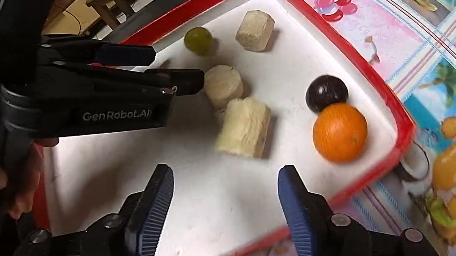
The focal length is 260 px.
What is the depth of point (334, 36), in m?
0.18
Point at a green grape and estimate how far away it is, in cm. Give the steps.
Pixel: (196, 39)
Edges: (184, 41), (212, 41)
Span in the image = 212 − 184 = 28 px
Real span ≈ 2.4 cm
Depth = focal length × real span ÷ span in the image = 260 × 2.4 ÷ 28 = 22.3 cm
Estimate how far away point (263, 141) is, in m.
0.16
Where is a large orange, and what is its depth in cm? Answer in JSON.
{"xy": [340, 129], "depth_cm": 14.1}
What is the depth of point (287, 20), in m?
0.23
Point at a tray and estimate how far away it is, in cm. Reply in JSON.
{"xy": [225, 212], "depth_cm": 16.8}
